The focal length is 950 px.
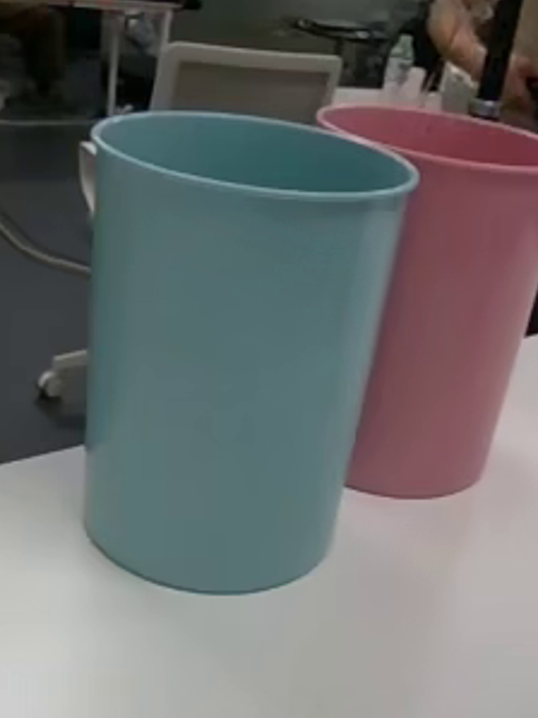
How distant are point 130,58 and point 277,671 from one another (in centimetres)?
472.9

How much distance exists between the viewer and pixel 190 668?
0.416m

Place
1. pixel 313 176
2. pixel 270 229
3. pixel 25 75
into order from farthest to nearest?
1. pixel 25 75
2. pixel 313 176
3. pixel 270 229

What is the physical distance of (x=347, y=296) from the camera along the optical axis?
410 millimetres

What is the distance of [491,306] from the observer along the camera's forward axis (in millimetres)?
531

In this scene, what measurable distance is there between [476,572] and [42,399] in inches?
75.42

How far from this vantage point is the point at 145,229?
1.280ft

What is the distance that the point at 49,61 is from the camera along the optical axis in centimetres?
470.8

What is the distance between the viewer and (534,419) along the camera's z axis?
2.356 ft

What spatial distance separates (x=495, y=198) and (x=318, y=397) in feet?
0.507

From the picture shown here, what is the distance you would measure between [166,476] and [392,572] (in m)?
0.146

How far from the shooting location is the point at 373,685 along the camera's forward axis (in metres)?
0.425

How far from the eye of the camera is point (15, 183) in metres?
3.868

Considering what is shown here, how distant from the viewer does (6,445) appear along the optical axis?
208.9cm

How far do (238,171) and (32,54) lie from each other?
4.588m

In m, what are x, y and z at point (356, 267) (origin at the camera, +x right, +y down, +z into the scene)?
(0.038, -0.039, 0.406)

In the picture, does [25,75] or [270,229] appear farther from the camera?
[25,75]

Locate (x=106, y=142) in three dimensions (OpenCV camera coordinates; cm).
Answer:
(-7.5, -10.0, 43.8)

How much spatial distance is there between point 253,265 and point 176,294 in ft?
0.118

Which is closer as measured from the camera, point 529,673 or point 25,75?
point 529,673

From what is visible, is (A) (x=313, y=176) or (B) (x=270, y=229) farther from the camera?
(A) (x=313, y=176)

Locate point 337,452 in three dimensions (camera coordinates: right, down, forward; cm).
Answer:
(3.4, 4.6, 46.7)

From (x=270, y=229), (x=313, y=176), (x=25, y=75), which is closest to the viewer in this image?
(x=270, y=229)
